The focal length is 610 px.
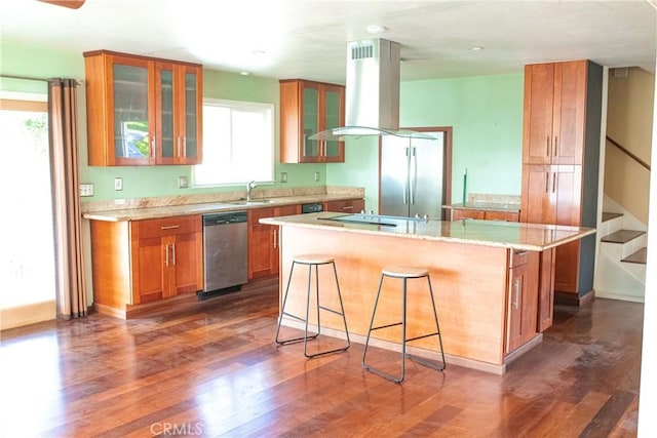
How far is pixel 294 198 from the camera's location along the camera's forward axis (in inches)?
295

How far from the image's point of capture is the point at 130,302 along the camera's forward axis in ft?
17.5

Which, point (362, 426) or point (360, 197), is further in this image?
point (360, 197)

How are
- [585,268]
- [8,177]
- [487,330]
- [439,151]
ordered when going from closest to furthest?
1. [487,330]
2. [8,177]
3. [585,268]
4. [439,151]

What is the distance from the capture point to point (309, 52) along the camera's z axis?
5.46 m

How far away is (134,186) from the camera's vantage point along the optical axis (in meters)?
5.98

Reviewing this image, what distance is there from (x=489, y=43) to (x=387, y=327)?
7.97 ft

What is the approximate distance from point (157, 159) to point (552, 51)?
12.3 feet

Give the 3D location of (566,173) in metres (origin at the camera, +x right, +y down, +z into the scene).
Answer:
(2.30, -0.44, 5.85)

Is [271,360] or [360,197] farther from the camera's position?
[360,197]

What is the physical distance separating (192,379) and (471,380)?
1826 millimetres

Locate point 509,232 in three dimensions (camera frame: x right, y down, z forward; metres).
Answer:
(1.29, 0.10, 4.32)

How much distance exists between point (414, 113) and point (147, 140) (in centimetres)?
337

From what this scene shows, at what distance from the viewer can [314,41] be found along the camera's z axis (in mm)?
4910

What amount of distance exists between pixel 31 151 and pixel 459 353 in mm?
3930

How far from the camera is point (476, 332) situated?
165 inches

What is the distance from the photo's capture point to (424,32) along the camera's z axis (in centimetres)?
446

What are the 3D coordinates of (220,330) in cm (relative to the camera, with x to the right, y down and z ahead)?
(-90, 93, 505)

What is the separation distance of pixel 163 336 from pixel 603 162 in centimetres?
465

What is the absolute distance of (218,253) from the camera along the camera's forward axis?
19.9ft

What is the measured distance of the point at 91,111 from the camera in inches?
215

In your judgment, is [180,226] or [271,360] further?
[180,226]

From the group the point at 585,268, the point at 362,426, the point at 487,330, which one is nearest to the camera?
the point at 362,426
